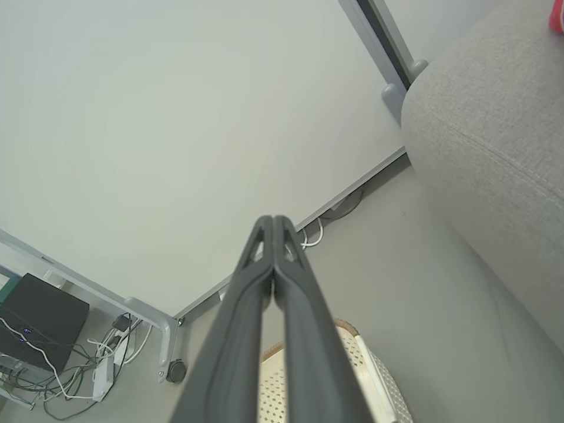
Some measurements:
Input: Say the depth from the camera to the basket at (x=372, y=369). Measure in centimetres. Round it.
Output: 36 centimeters
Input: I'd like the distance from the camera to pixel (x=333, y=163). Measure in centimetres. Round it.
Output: 73 centimeters
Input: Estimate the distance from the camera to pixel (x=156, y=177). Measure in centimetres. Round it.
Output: 68 centimeters
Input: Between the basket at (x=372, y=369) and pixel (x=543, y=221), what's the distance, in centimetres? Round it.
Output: 26 centimeters
